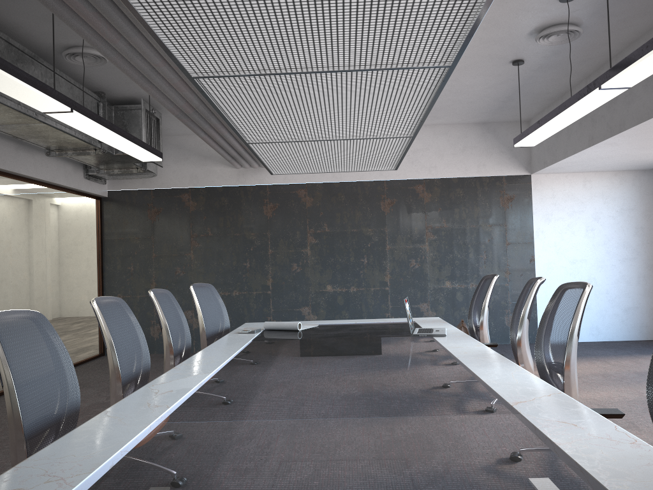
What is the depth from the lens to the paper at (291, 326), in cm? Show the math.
Edge pixels: (263, 326), (317, 326)
Real size across the line of sight: about 48.4 cm
Size in the image = 317 - 263 = 54 px
Focal length: about 570 px
Distance = focal length * real size / size in the image = 570 * 48.4 / 54 = 510.9 cm
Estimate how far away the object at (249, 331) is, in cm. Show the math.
Edge pixels: (238, 332), (262, 330)
Real size across the line of sight: about 20.5 cm
Size in the image = sqrt((262 - 238)^2 + (332 - 330)^2) = 24 px
Distance = focal length * real size / size in the image = 570 * 20.5 / 24 = 486.9 cm
